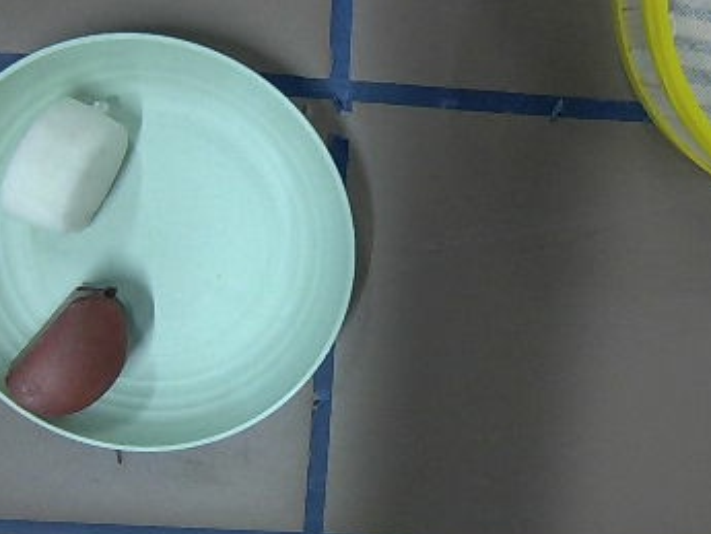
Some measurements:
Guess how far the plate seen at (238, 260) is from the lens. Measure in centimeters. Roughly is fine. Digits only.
47
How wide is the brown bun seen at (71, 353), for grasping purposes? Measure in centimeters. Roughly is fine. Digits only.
4
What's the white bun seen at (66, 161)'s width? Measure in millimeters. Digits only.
44
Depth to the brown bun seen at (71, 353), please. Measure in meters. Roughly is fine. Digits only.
0.44
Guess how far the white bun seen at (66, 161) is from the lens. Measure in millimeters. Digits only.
434
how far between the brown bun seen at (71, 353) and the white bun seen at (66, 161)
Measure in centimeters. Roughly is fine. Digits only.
9
